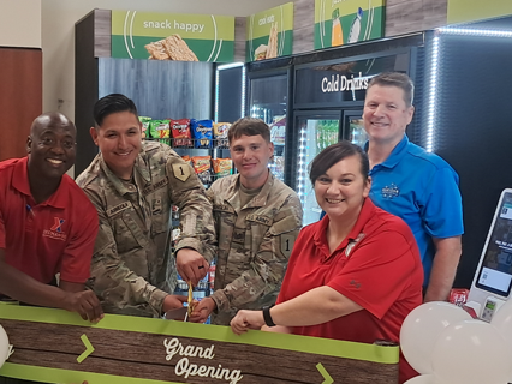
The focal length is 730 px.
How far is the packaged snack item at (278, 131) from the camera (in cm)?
491.0
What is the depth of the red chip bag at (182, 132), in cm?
553.1
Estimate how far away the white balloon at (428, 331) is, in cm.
202.5
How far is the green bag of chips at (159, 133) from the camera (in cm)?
551.2
